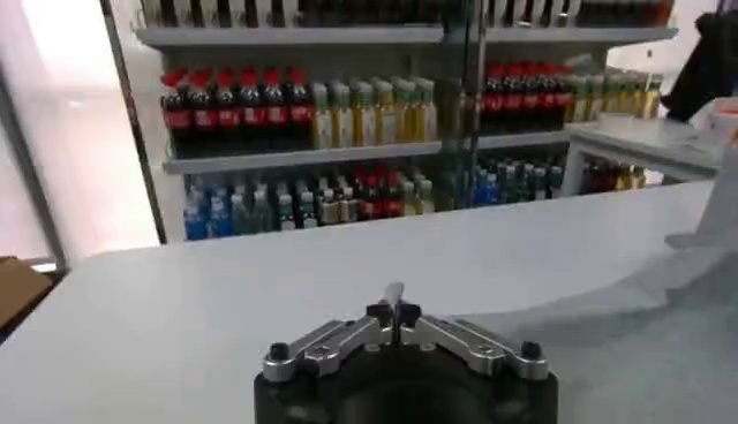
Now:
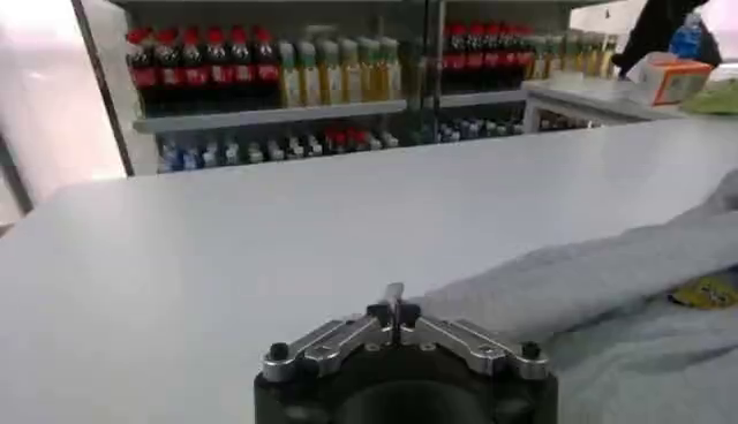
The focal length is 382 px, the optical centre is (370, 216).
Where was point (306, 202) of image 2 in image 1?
[361, 287]
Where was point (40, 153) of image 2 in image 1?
[71, 189]
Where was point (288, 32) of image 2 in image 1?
[323, 73]
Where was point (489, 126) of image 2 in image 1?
[526, 167]
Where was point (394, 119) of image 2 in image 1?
[429, 160]
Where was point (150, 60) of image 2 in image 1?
[184, 102]
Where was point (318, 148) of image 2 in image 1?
[349, 190]
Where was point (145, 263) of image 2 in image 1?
[175, 381]
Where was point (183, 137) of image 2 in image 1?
[212, 176]
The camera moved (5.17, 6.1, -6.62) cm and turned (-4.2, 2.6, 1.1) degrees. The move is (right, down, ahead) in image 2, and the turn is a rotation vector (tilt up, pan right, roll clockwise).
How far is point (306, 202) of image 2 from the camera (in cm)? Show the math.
In image 1: (361, 287)
Lens distortion: small
Corrected for the turn = (361, 287) rotated by (4.2, -2.6, -1.1) degrees = (345, 259)
Shift in y = 259 - 202 = 57 px
Pixels from centre = 259 - 216 = 43 px
Depth = (focal length * move down - pixels from centre * move ahead) / shift = (382 * 6.1 - 43 * (-6.62)) / 57 = (2330.2 - (-284.66)) / 57 = 2614.86 / 57 = 45.9 cm
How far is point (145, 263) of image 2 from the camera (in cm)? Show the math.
In image 1: (175, 381)
Lens distortion: small
Corrected for the turn = (175, 381) rotated by (4.2, -2.6, -1.1) degrees = (162, 356)
Shift in y = 356 - 263 = 93 px
Pixels from centre = 356 - 216 = 140 px
Depth = (focal length * move down - pixels from centre * move ahead) / shift = (382 * 6.1 - 140 * (-6.62)) / 93 = (2330.2 - (-926.8)) / 93 = 3257 / 93 = 35.0 cm
